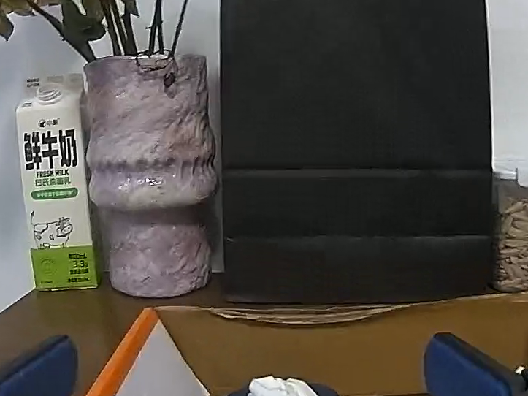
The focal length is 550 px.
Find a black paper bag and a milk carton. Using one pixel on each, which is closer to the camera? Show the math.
Black paper bag: pixel (356, 88), depth ~ 49.5 cm
Milk carton: pixel (51, 141), depth ~ 55.6 cm
Depths: 49.5 < 55.6
Closer: black paper bag
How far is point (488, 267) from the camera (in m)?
0.49
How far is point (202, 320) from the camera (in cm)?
33.0
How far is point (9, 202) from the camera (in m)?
0.69
